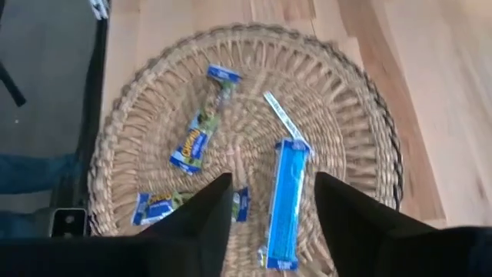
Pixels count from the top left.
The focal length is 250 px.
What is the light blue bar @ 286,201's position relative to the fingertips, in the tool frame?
right 2.6 centimeters / down 9.7 centimeters / forward 12.6 centimeters

